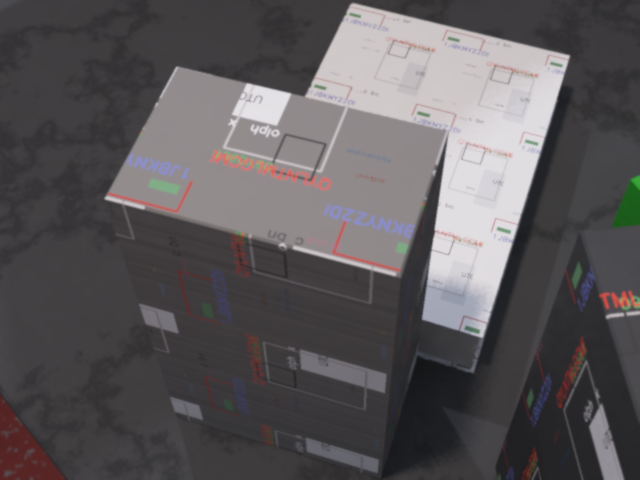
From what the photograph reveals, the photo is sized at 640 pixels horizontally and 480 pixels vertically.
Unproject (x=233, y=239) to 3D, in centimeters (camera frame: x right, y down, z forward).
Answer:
(-2.7, 0.0, 30.8)

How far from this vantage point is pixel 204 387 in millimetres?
413

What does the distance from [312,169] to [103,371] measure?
0.198 m

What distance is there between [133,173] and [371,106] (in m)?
0.214

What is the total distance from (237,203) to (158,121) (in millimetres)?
44

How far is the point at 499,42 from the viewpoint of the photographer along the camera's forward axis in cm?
53.1

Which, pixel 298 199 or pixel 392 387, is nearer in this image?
pixel 298 199

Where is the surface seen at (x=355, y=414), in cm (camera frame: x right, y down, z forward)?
(1.4, 6.8, 38.7)

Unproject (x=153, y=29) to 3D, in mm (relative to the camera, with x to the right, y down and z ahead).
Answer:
(-99, -125, 591)

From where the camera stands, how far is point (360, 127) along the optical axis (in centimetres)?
32.6

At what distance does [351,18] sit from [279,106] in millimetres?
227

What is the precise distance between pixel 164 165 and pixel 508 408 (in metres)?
0.216

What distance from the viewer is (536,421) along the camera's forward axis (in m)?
0.355

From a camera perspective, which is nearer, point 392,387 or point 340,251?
point 340,251

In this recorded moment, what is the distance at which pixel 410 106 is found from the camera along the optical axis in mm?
507

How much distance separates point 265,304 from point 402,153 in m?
0.069

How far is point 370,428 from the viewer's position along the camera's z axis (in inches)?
15.48

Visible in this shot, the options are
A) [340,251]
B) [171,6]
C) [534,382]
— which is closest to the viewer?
[340,251]

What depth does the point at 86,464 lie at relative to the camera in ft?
1.447

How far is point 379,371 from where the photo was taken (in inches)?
13.77

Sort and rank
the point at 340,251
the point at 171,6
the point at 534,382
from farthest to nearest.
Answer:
1. the point at 171,6
2. the point at 534,382
3. the point at 340,251

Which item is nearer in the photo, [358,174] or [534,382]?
[358,174]

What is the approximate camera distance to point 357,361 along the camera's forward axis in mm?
349
